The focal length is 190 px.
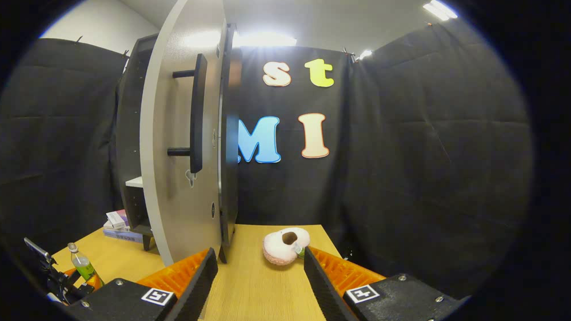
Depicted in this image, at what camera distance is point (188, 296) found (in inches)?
2.47

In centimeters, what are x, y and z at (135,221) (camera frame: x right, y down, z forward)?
(-50.6, 23.8, 43.4)

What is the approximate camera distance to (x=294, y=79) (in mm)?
998

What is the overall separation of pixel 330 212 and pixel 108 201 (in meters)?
1.364

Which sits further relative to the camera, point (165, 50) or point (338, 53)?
point (338, 53)

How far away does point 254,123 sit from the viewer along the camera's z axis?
95.9 centimetres

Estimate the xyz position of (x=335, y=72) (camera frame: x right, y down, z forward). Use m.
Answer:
(0.337, -0.633, 1.022)

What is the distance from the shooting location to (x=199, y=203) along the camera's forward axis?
267 mm

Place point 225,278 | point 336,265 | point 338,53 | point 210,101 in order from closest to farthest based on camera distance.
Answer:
1. point 336,265
2. point 210,101
3. point 225,278
4. point 338,53

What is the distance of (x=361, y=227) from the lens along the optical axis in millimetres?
809

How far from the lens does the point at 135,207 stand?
433 mm

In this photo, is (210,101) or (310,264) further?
(210,101)

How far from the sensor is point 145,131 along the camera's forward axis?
114mm

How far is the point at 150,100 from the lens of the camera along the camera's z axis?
0.111 meters

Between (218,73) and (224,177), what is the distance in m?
0.299

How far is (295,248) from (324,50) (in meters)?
1.309

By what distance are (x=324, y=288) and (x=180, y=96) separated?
23.5cm

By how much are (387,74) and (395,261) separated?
3.271 feet

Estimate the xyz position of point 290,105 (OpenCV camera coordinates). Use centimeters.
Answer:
(3.6, -34.6, 98.5)

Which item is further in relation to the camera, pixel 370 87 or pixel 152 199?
pixel 370 87

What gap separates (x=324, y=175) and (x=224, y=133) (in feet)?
2.202

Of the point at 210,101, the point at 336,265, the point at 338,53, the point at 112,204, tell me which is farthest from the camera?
the point at 338,53

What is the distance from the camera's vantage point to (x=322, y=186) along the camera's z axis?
38.06 inches
